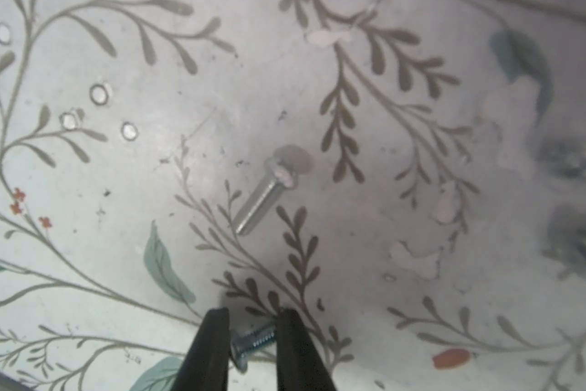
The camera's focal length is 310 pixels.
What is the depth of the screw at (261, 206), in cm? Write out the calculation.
Real span ~ 2.4 cm
Endpoints: (247, 234), (286, 162)
Apparent span = sqrt((286 - 247)**2 + (234 - 162)**2) = 82 px
Distance from the camera = focal length * real span / apparent span = 310 * 2.4 / 82 = 9.1 cm
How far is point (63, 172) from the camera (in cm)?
9.3
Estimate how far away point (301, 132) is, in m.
0.080
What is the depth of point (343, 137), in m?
0.079
